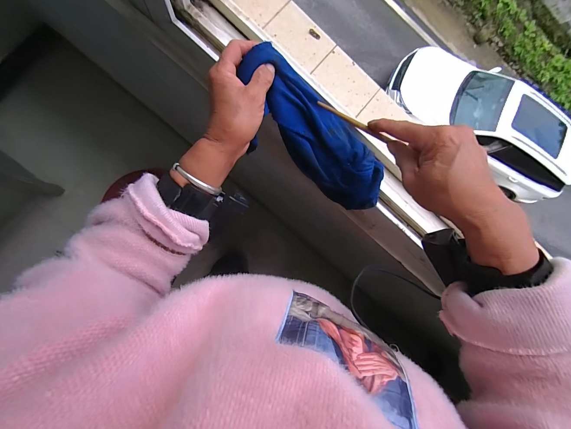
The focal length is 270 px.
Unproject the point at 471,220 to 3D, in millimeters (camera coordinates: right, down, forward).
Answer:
(154, 5, 221)

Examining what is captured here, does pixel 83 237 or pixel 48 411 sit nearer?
pixel 48 411

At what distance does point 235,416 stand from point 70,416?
0.238 feet

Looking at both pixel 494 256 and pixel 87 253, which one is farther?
pixel 87 253

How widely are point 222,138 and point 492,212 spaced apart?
25.1 centimetres

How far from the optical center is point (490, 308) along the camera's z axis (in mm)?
218

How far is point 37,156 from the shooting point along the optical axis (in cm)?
130.7

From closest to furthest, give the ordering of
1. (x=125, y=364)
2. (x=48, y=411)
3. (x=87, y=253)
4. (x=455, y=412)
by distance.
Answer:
(x=48, y=411) < (x=125, y=364) < (x=455, y=412) < (x=87, y=253)

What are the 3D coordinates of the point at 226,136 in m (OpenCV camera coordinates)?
(-0.060, -0.079, 0.274)

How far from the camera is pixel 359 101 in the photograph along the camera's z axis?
443 mm

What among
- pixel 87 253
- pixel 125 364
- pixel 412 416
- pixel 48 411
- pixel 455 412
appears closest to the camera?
pixel 48 411

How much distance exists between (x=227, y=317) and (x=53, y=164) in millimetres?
1711

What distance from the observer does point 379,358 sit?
20.9 centimetres

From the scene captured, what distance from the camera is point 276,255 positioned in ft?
4.229

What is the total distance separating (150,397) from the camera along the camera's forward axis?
14.5 centimetres

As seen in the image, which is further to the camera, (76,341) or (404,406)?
(404,406)

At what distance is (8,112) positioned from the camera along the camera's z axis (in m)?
1.132

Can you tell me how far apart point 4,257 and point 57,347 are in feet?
4.368

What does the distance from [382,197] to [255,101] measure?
0.237 meters

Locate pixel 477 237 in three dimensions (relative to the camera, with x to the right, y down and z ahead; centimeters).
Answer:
(16.0, 1.9, 22.4)

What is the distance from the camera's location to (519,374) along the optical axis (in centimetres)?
21.9

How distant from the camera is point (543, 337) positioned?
20.5 cm

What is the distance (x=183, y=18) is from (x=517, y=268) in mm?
477
